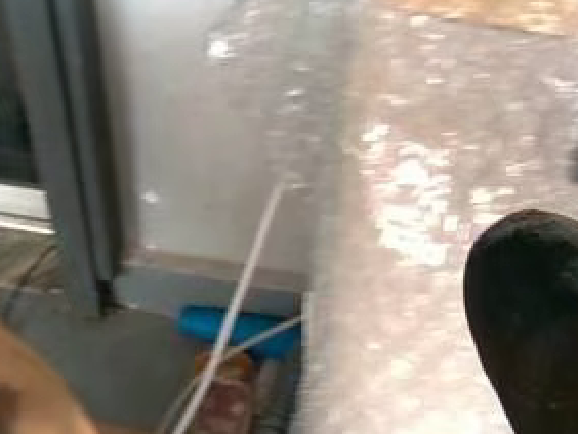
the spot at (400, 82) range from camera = 23 cm.
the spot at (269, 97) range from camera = 27 cm.
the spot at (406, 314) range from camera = 27 cm.
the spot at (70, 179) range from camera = 98 cm.
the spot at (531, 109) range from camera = 22 cm.
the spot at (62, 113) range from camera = 92 cm.
